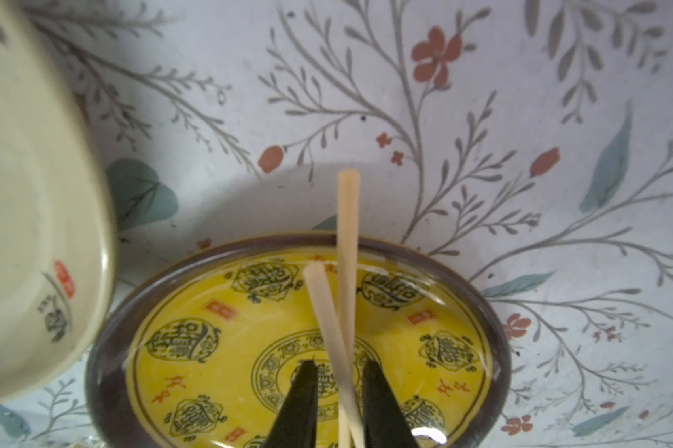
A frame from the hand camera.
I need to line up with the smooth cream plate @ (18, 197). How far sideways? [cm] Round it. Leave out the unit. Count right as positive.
-9

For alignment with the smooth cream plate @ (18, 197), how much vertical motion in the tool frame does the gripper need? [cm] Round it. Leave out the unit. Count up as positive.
6

